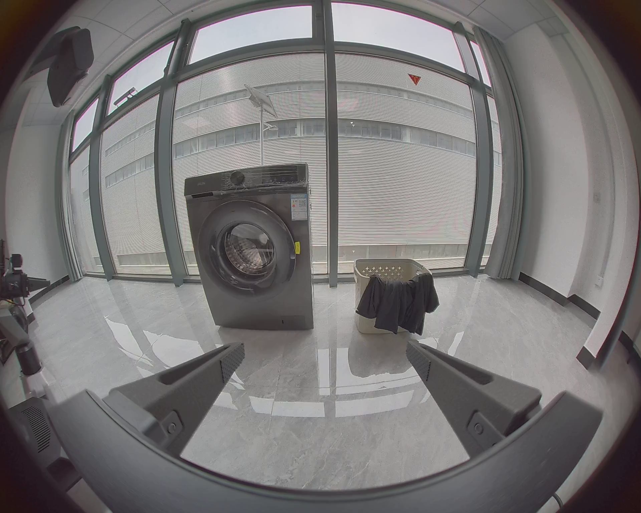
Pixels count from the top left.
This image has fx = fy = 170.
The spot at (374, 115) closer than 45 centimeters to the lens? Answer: no
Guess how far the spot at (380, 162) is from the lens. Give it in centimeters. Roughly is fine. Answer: 123
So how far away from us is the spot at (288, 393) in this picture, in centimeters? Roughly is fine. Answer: 56
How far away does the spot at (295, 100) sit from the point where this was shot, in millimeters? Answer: 1052
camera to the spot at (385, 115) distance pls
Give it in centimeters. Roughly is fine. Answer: 109
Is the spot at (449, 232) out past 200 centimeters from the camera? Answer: no
